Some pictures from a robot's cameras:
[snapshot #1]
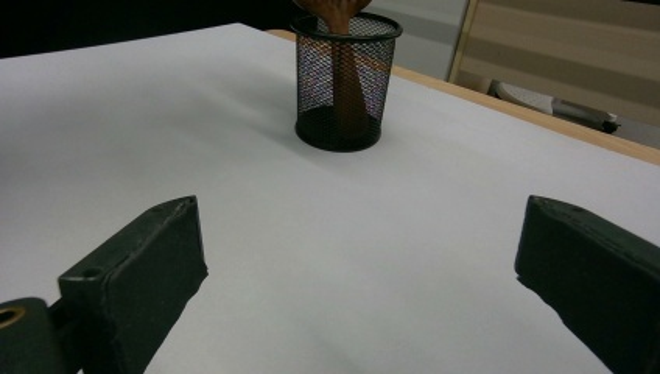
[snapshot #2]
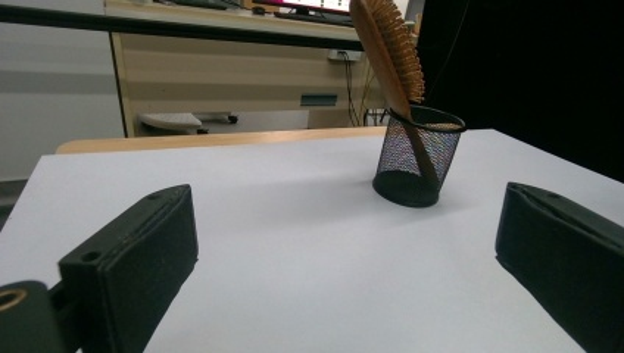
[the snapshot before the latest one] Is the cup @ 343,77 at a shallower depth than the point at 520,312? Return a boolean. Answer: false
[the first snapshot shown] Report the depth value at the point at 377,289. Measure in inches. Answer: The depth is 7.5 inches.
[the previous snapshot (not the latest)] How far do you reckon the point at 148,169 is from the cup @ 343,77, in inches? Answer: Roughly 6.6 inches in a straight line.
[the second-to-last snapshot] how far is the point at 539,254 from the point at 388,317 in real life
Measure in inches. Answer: It's about 4.3 inches.
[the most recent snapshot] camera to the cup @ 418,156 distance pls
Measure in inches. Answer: 13.5 inches.
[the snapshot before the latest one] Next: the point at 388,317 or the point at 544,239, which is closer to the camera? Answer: It's the point at 544,239.
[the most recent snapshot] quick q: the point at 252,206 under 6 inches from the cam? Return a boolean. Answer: false
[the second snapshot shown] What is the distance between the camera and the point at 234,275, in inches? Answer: Looks like 9.5 inches.
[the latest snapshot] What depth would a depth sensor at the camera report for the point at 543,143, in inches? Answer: The point at 543,143 sits about 52.4 inches away.
